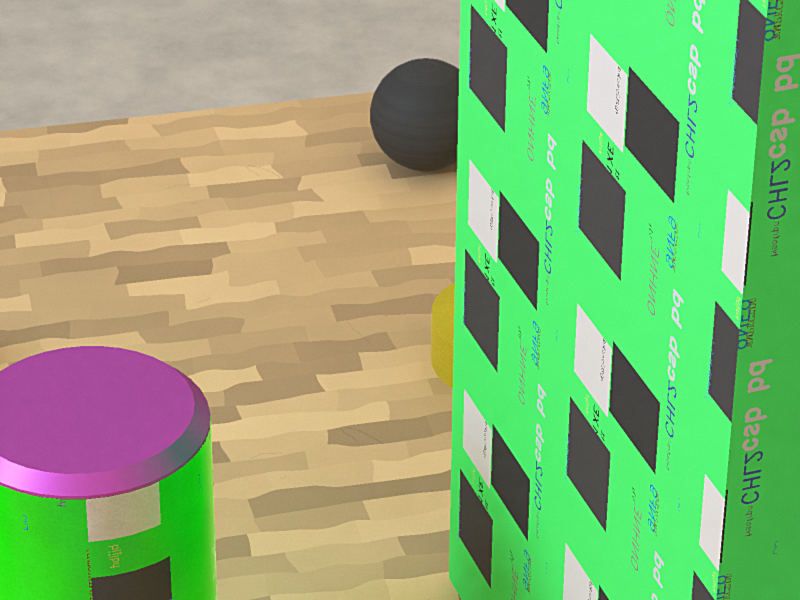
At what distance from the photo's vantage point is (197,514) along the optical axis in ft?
2.427

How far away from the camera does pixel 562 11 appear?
69.4 cm

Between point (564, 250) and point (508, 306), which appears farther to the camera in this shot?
point (508, 306)

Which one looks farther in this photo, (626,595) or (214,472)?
(214,472)

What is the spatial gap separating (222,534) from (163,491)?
6.75 inches

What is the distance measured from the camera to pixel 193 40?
284.2 centimetres

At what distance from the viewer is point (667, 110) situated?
2.109 feet

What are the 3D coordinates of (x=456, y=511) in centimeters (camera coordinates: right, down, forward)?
(1.7, 6.4, 85.3)

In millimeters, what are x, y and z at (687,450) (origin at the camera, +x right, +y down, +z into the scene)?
(68, 36, 668)

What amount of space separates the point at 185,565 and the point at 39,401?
57mm

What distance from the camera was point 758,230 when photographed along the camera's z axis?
0.613 metres

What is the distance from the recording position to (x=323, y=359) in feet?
3.199

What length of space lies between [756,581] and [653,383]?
0.053m

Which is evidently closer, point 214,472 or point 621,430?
point 621,430

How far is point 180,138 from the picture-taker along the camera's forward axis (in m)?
1.103

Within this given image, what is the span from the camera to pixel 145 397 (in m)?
0.743

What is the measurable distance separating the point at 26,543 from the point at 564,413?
144mm
